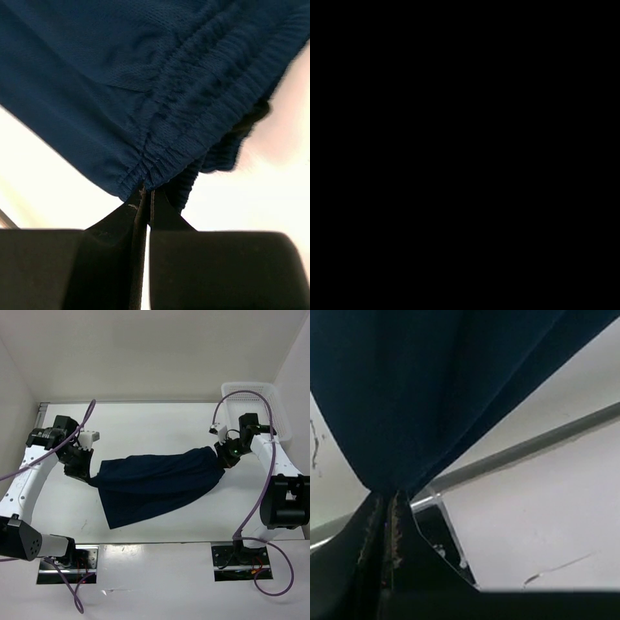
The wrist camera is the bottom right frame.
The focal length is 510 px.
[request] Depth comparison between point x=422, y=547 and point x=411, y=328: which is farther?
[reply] Point x=411, y=328.
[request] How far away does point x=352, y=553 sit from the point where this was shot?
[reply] 9.5 centimetres.
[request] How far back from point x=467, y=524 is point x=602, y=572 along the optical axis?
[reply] 10.2 centimetres.
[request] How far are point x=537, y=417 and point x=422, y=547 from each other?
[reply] 29.5 centimetres.
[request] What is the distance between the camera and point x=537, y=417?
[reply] 38.3 centimetres.
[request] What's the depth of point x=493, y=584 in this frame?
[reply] 48.1 centimetres.
